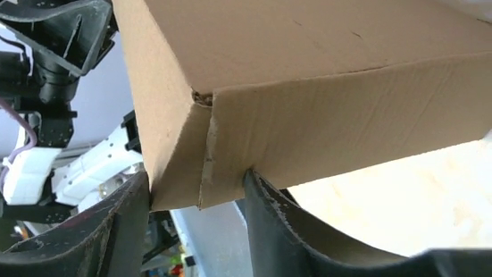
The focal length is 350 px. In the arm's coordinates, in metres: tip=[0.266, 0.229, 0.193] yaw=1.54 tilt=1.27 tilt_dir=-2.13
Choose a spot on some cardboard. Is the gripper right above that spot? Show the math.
Cardboard: pixel (280, 60)
Spot straight below the gripper: (481, 128)
Offset right in the picture ≈ 0.014 m (measured parallel to the ground, though from here the point appears left of the landing spot)
Offset up in the picture ≈ 0.050 m
Picture right, in the arm's axes = (cos(yaw), sin(yaw)) = (cos(1.54), sin(1.54)) = (0.031, 1.000)
Picture up, in the arm's axes = (-sin(yaw), cos(yaw)) = (-1.000, 0.031)
Move = offset right × picture right + offset up × picture up = 0.014 × (0.031, 1.000) + 0.050 × (-1.000, 0.031) = (-0.050, 0.016) m
Target = tip + move = (0.266, 0.229) + (-0.050, 0.016) = (0.216, 0.245) m
Distance to move = √((-0.050)² + 0.016²) = 0.052 m
Lined up (within 0.02 m)? 0.052 ≥ 0.02, so no
